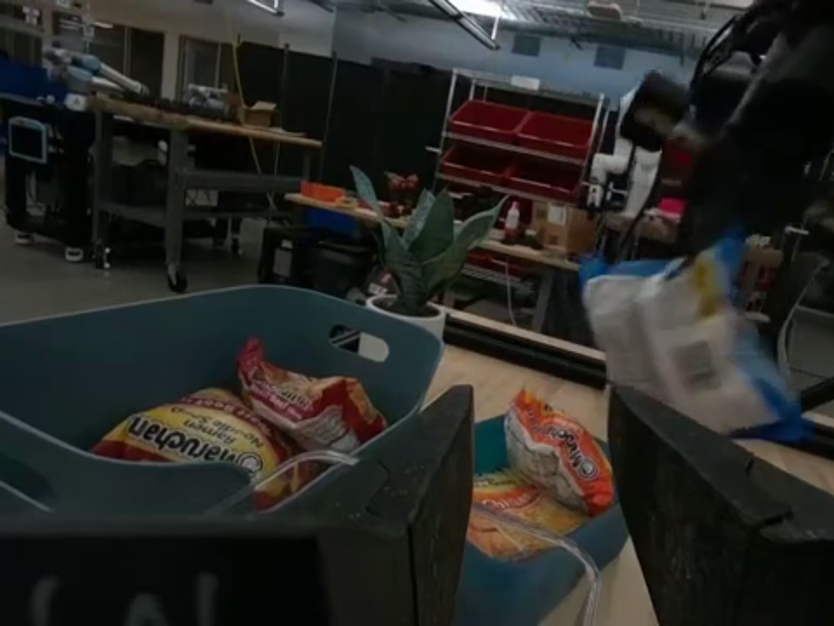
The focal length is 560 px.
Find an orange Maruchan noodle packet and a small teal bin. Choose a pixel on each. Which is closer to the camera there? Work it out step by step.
Orange Maruchan noodle packet: pixel (558, 459), depth ≈ 39.0 cm
Small teal bin: pixel (513, 592), depth ≈ 29.8 cm
Depths: 29.8 < 39.0
Answer: small teal bin
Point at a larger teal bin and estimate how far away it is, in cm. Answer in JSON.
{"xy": [46, 379], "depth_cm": 33.0}
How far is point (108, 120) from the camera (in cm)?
291.6
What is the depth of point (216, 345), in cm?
44.2
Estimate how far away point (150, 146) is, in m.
3.15
